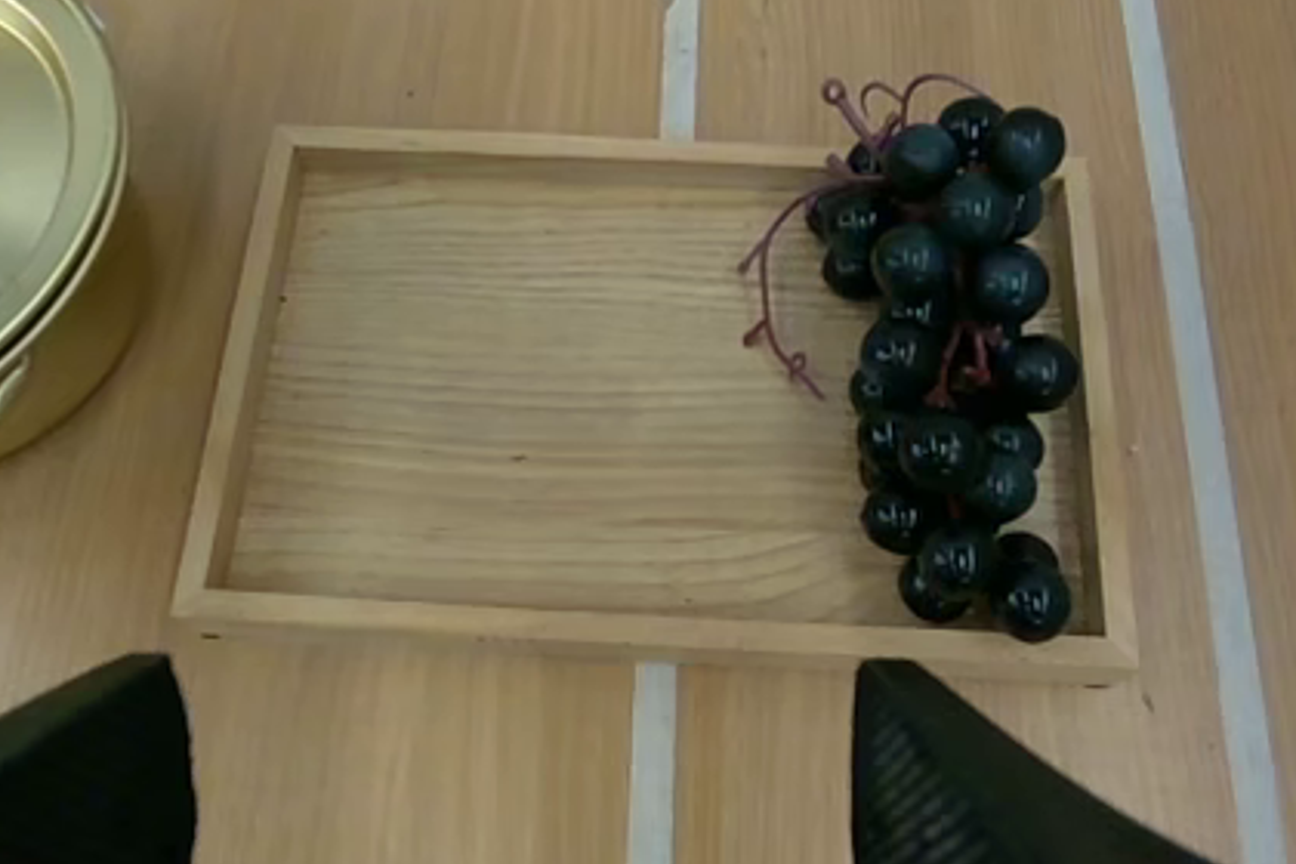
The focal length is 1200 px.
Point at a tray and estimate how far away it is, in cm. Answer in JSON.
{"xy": [495, 405], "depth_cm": 36.4}
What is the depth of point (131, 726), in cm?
10.4
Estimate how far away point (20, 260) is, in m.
0.32
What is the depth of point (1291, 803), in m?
0.32
